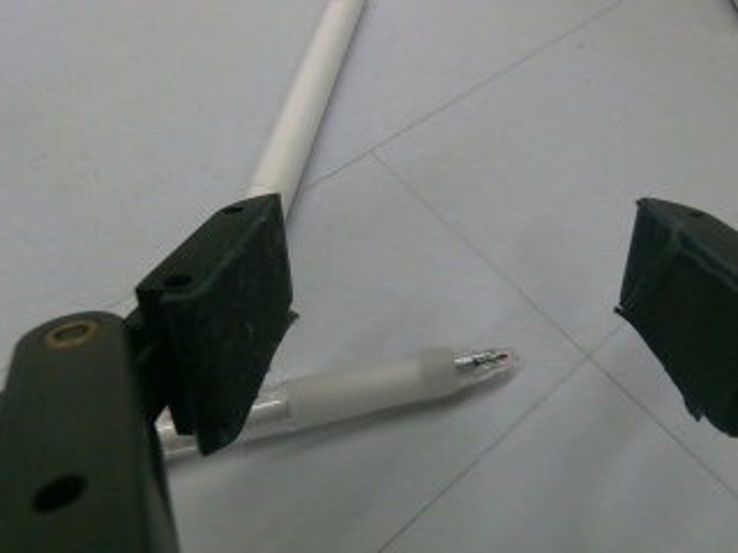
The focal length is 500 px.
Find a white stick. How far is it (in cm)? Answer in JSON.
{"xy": [275, 178], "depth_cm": 14.7}
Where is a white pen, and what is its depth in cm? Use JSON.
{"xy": [307, 402], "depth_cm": 11.4}
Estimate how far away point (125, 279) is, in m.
0.139
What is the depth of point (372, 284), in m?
0.139
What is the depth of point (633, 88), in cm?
17.8
